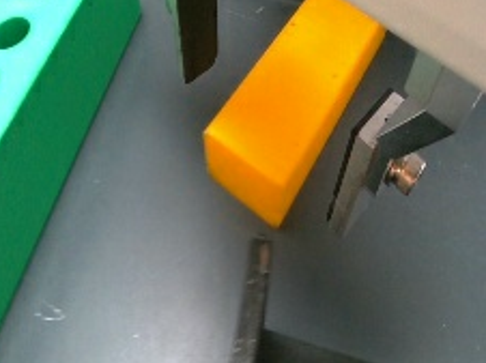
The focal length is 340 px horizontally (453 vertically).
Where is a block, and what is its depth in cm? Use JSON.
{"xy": [265, 140], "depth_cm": 17.4}
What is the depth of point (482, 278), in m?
0.17
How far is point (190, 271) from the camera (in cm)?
17.9
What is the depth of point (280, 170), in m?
0.17
